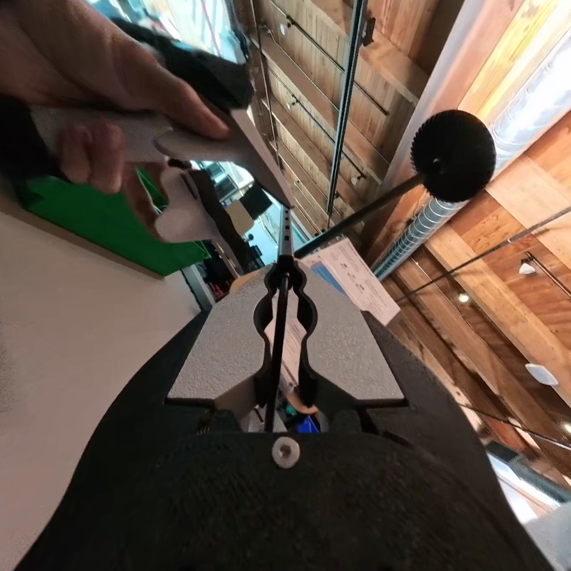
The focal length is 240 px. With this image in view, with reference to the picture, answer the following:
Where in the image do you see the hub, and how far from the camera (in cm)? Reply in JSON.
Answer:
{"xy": [286, 230], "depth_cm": 14.8}

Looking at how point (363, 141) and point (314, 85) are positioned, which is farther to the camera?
point (314, 85)

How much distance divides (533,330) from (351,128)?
377.7cm

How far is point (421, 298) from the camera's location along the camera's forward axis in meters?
4.35

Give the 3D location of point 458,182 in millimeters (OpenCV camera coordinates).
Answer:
(786, -467, 1087)

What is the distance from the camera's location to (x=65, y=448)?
162 mm

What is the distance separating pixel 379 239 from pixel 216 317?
4.32m

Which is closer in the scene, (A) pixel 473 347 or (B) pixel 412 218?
(B) pixel 412 218

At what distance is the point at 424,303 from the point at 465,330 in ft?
2.53

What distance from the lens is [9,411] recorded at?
14.7cm

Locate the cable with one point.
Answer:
(278, 333)

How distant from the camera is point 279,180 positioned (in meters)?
0.14

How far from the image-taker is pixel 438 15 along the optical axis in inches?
83.46

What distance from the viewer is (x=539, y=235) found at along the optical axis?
2.03m

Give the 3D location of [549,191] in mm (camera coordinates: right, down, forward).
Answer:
(2237, -794, 2033)

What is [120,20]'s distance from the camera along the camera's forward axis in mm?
168

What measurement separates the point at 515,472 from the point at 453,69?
5.58m

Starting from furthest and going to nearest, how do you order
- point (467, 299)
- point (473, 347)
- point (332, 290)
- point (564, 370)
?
point (473, 347), point (467, 299), point (564, 370), point (332, 290)

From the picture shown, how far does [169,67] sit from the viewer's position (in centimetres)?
14.6
